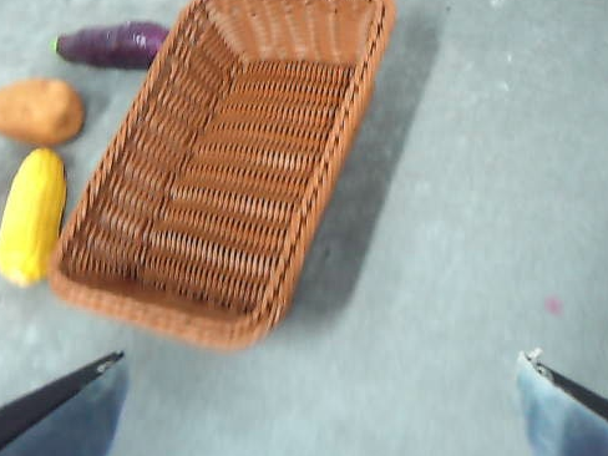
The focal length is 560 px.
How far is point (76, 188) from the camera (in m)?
0.52
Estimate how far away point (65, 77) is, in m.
0.59
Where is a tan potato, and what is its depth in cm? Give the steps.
Location: (39, 111)
Opposite edges: (33, 79), (33, 143)
Size in the image = 143 - 79 = 64 px
True size ≈ 6.0 cm
Depth = focal length × true size / size in the image = 560 × 6.0 / 64 = 52.5 cm
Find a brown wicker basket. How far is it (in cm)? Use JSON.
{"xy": [188, 234], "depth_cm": 45.1}
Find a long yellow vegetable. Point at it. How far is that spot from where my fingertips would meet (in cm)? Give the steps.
Where the fingertips would meet: pixel (334, 367), depth ≈ 13.4 cm
Long yellow vegetable: pixel (35, 201), depth ≈ 47.9 cm
Ahead = object depth - fingertip depth = 47.9 - 13.4 = 34.5 cm
Right of the fingertips ≈ -25.4 cm
Down from the fingertips ≈ -7.5 cm
Total distance = √(ahead² + right² + down²) = √(34.5² + (-25.4)² + (-7.5)²) = 43.5 cm
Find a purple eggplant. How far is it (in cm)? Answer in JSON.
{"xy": [130, 45], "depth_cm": 53.4}
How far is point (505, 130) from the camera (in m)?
0.41
